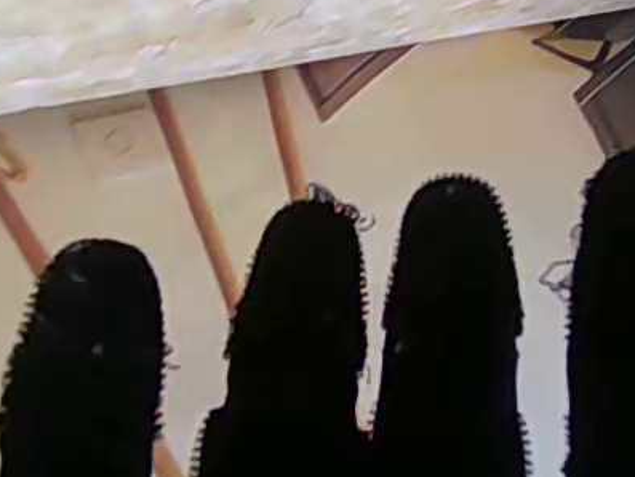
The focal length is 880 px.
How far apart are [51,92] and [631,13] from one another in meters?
0.462

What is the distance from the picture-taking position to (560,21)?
65.0 cm

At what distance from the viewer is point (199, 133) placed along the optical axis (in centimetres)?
51.6

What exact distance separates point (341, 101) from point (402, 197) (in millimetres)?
72

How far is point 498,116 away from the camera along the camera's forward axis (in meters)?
0.601

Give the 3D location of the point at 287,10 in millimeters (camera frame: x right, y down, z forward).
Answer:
(-14, -116, 450)

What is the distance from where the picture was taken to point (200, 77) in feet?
1.680

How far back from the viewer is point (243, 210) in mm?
512

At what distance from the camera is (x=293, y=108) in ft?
1.779

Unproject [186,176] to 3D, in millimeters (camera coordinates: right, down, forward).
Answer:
(-71, -35, 508)

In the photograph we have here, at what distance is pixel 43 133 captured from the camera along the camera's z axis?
0.487m

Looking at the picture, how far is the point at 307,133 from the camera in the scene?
541mm

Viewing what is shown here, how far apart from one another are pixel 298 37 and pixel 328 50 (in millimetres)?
49

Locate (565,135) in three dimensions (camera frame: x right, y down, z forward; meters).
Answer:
(0.182, -0.076, 0.619)

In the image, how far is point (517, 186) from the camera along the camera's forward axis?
58.5 centimetres

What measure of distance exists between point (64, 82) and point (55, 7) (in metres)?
0.088
